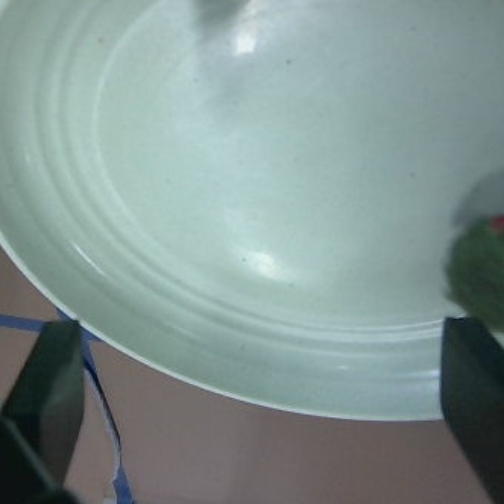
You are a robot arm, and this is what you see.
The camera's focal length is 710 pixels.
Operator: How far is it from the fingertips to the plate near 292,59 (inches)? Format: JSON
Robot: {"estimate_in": 2.6}
